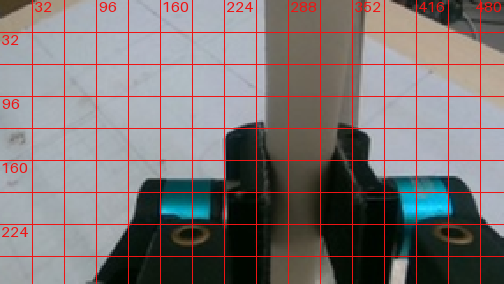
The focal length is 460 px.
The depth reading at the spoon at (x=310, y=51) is 7.6cm.
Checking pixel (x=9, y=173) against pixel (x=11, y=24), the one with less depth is pixel (x=9, y=173).
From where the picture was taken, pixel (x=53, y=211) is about 38.0cm away.
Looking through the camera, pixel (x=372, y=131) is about 39.4cm away.
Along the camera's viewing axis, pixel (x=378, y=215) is 7.5cm out.
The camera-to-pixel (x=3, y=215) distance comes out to 38.3cm.
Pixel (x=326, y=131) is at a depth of 8.6cm.
